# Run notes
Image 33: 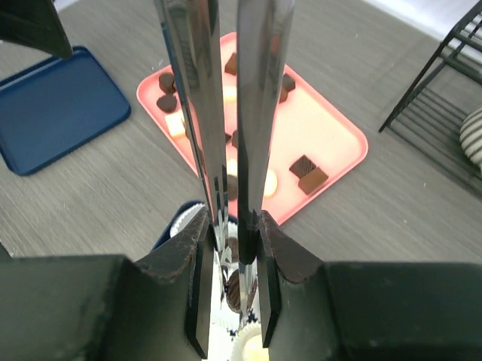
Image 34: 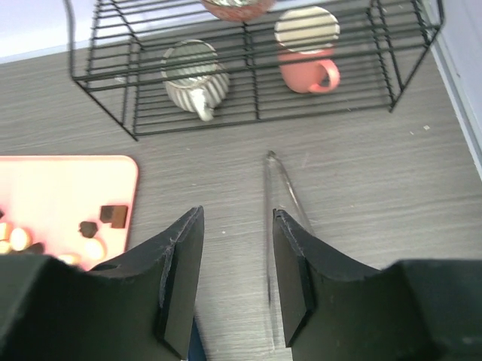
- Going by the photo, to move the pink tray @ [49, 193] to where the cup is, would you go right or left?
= right
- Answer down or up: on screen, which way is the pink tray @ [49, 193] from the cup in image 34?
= down
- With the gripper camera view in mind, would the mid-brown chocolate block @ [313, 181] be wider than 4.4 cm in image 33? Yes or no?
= no
